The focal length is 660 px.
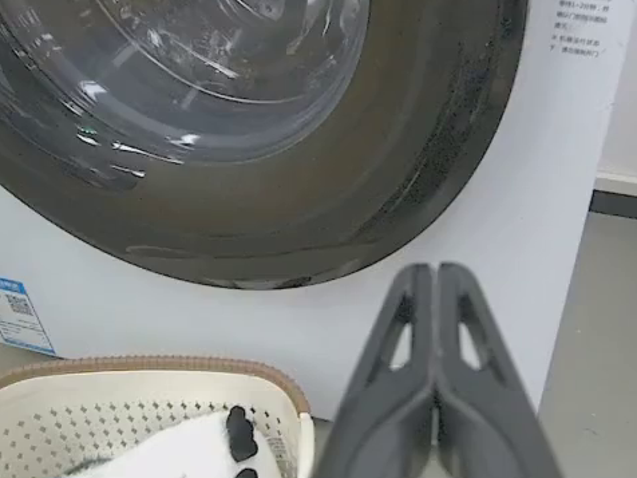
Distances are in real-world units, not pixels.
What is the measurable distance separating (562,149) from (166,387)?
15.92 inches

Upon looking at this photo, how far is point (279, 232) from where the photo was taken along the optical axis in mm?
498

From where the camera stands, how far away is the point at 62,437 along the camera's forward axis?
0.639m

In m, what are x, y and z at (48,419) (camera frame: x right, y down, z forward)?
(-0.240, 0.163, 0.630)

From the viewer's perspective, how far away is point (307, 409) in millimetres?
545

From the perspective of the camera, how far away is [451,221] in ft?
1.572

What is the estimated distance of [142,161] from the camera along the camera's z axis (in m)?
0.539

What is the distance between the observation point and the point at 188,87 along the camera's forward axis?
1.790 ft

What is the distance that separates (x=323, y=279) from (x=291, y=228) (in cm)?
4.7

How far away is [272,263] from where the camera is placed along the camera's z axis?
51.3 cm

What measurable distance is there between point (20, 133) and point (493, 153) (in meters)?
0.369

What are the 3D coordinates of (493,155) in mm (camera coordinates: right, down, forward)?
(118, -57, 435)

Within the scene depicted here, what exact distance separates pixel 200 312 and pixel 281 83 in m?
0.246

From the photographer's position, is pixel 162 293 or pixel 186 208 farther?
pixel 162 293

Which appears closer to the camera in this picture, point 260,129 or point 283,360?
point 260,129

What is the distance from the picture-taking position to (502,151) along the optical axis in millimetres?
431

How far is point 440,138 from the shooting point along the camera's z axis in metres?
0.399

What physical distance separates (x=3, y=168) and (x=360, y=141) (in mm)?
311

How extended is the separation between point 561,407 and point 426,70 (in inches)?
19.24

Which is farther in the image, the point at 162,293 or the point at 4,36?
the point at 162,293

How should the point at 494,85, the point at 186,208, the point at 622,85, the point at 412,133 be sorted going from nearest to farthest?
the point at 494,85, the point at 412,133, the point at 186,208, the point at 622,85

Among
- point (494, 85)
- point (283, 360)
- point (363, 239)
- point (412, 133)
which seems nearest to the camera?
point (494, 85)

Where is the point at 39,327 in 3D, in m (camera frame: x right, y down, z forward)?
(-0.298, 0.095, 0.760)
